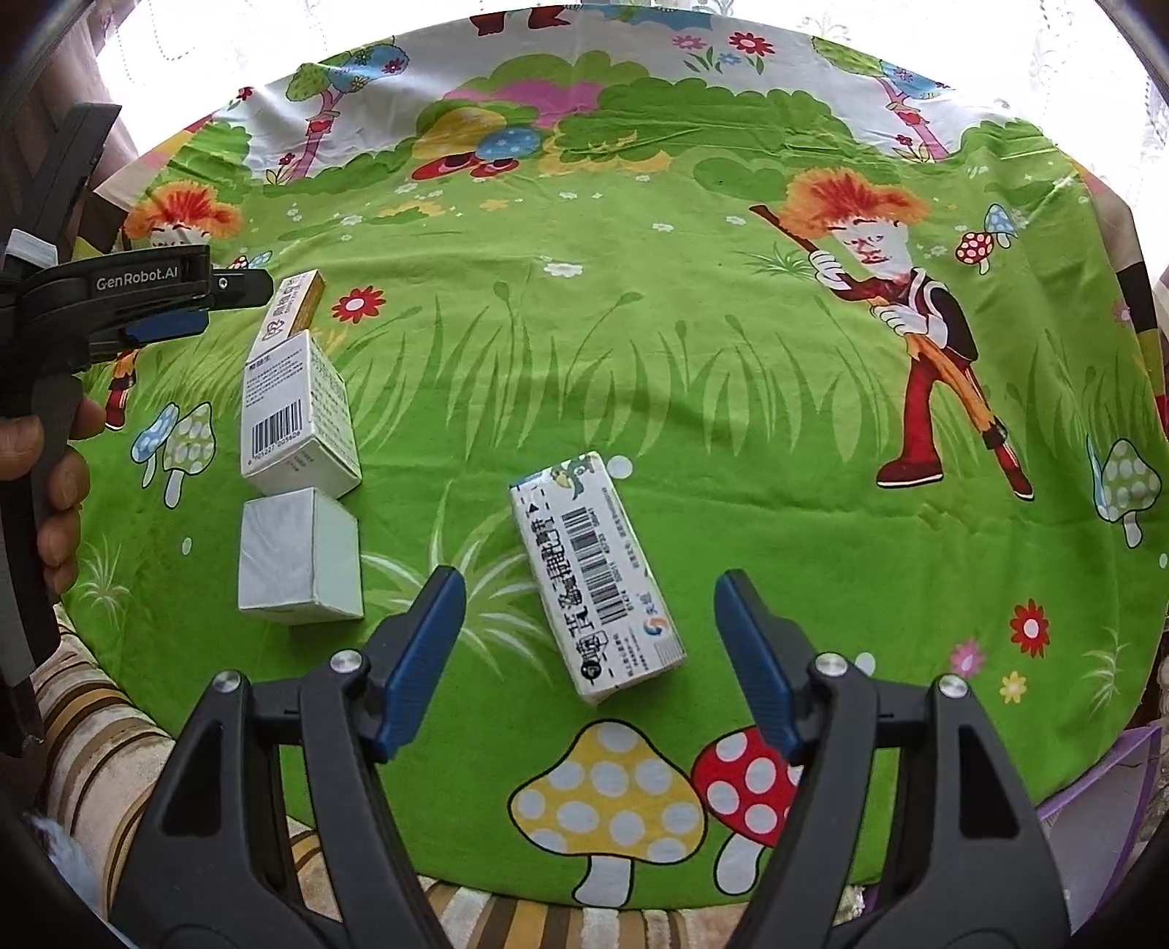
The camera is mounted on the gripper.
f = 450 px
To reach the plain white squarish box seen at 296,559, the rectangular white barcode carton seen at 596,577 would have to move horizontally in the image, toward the left.
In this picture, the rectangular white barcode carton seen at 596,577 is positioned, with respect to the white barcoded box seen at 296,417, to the right.
